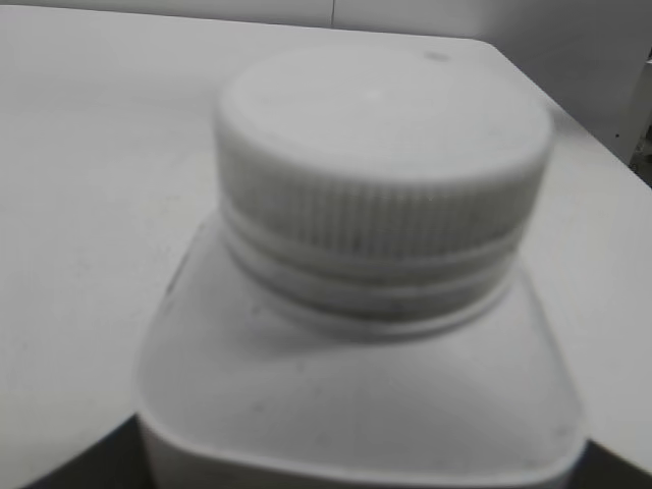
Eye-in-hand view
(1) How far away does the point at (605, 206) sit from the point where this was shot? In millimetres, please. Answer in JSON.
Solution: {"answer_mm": 275}
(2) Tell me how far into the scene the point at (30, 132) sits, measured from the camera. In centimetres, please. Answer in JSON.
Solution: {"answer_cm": 30.0}
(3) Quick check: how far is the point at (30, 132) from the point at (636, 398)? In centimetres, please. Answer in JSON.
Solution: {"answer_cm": 32.9}
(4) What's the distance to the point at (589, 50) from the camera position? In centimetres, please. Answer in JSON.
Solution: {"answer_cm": 58.8}
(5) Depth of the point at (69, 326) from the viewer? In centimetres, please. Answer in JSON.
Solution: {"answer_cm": 17.9}
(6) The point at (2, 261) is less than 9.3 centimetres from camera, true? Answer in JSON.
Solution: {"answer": false}
